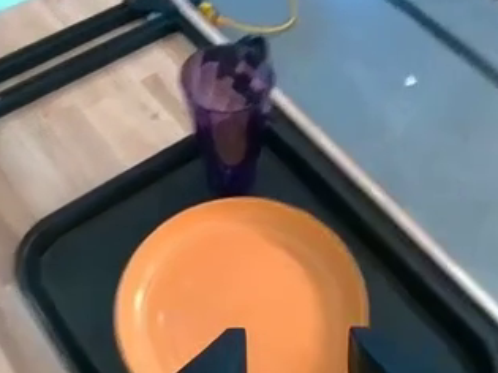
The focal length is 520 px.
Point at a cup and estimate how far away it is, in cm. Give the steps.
Position in the image: (230, 70)
Opposite edges: (219, 47), (254, 180)
Apparent span = √((254 − 219)² + (180 − 47)²) = 138 px
Actual span ≈ 14.6 cm
Distance from the camera = focal length × actual span / apparent span = 520 × 14.6 / 138 = 55.0 cm
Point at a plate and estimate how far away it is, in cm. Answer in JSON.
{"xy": [242, 266], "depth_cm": 56.4}
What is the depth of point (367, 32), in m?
2.058
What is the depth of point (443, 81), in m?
1.943
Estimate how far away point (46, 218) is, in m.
0.571
